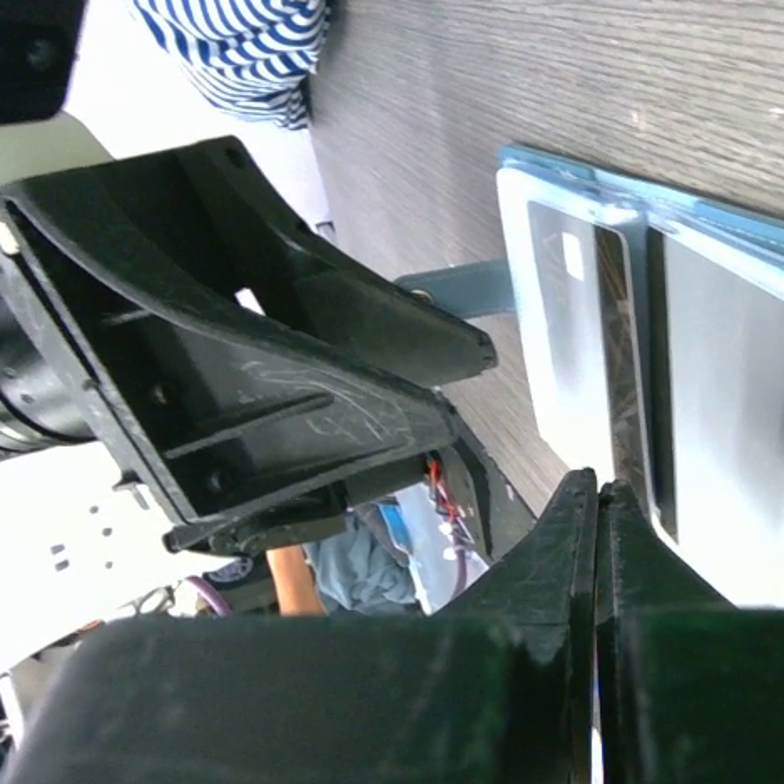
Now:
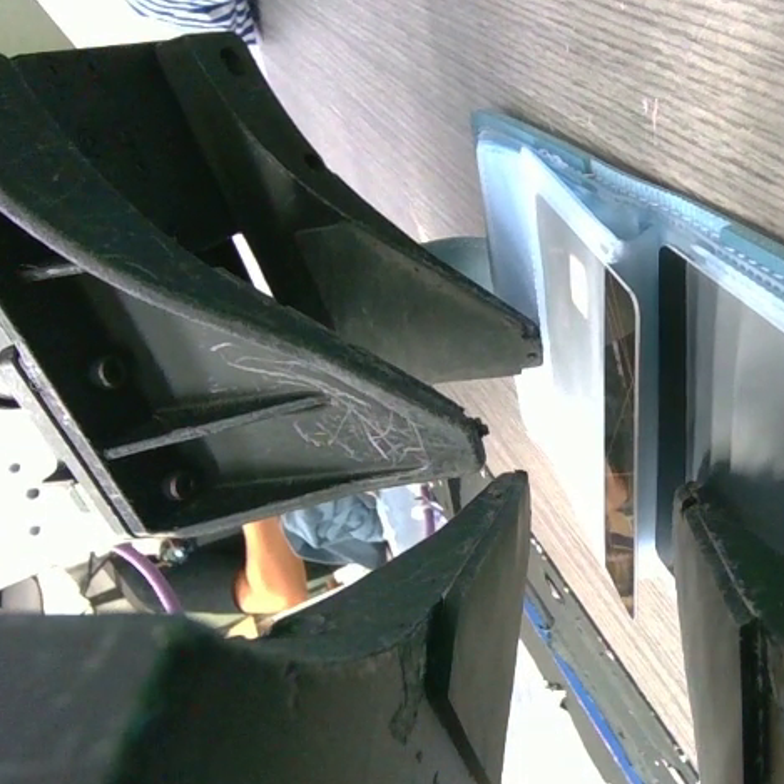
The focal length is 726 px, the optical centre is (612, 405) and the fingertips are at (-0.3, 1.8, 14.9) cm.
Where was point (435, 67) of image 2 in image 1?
[466, 119]
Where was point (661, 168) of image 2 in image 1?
[649, 167]
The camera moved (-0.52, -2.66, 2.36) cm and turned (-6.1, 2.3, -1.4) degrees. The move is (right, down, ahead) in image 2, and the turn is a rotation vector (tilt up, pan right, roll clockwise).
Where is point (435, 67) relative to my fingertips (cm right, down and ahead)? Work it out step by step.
In image 1: (466, 119)
Lens distortion: small
Without the rotation = (466, 119) rotated by (6.1, -2.3, 1.4) degrees = (436, 18)
Shift in y = 18 - 67 = -49 px
Pixels from centre = 18 - 405 = -387 px
Depth = (focal length * move down - pixels from centre * move ahead) / shift = (726 * (-2.66) - (-387) * 2.36) / (-49) = (-1931.16 - (-913.32)) / (-49) = -1017.84 / (-49) = 20.8 cm
Right of the camera = (x - centre x) * depth / focal length = (435 - 612) * 20.8 / 726 = -5.1 cm
Down from the camera = (y - centre y) * depth / focal length = (67 - 405) * 20.8 / 726 = -9.7 cm
Offset = (right, down, depth) - fingertips = (-5.1, -9.7, 20.8) - (-0.3, 1.8, 14.9) = (-4.8, -11.5, 5.9) cm
Would the fingertips close on that exact spot? no
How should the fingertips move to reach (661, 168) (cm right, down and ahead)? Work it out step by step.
In image 1: (649, 167)
Lens distortion: small
Without the rotation = (649, 167) rotated by (6.1, -2.3, 1.4) degrees = (628, 79)
Shift in y = 79 - 168 = -89 px
Pixels from centre = 79 - 405 = -326 px
Depth = (focal length * move down - pixels from centre * move ahead) / shift = (726 * (-2.66) - (-326) * 2.36) / (-89) = (-1931.16 - (-769.36)) / (-89) = -1161.8 / (-89) = 13.1 cm
Right of the camera = (x - centre x) * depth / focal length = (661 - 612) * 13.1 / 726 = 0.9 cm
Down from the camera = (y - centre y) * depth / focal length = (168 - 405) * 13.1 / 726 = -4.3 cm
Offset = (right, down, depth) - fingertips = (0.9, -4.3, 13.1) - (-0.3, 1.8, 14.9) = (1.2, -6.1, -1.8) cm
Would the fingertips close on that exact spot? no
